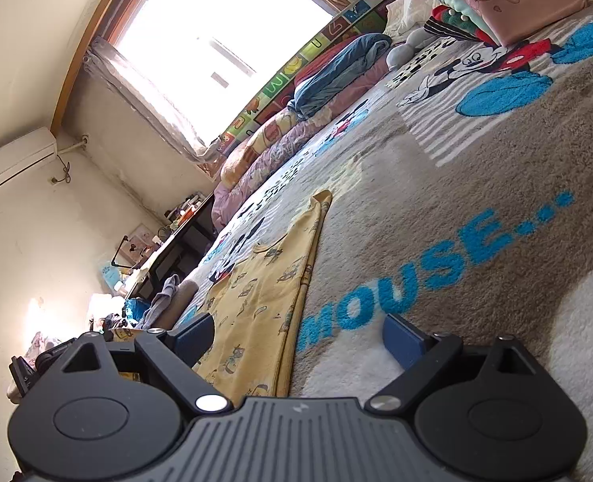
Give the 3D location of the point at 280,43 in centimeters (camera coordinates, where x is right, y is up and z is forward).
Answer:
(-10.5, 127.1, 160.6)

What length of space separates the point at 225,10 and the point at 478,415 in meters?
2.220

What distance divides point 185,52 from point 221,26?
31.6 centimetres

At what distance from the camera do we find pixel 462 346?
75 millimetres

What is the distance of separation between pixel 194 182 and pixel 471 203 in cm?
225.8

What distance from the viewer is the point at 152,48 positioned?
1672mm

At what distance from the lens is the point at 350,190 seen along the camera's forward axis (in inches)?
13.35

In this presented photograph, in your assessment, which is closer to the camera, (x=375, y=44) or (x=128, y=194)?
(x=375, y=44)

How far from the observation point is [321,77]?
3.922ft

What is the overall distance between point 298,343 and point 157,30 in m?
2.376

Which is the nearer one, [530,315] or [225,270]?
[530,315]

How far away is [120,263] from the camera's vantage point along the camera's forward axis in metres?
1.896

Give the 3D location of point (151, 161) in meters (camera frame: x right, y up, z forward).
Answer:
(-1.176, 0.648, 2.136)

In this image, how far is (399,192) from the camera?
231 millimetres

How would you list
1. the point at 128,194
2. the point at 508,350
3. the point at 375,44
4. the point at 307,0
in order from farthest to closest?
1. the point at 128,194
2. the point at 307,0
3. the point at 375,44
4. the point at 508,350

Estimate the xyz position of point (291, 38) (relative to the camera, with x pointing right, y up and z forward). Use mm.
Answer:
(-33, 1294, 1574)

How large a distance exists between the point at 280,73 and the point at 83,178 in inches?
74.38

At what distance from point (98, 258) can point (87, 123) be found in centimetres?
127.3

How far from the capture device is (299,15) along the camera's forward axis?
58.25 inches

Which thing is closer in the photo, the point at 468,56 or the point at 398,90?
the point at 468,56

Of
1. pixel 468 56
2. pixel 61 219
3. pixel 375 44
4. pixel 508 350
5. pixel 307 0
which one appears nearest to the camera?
pixel 508 350

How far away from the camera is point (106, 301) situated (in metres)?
1.469

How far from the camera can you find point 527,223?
103mm
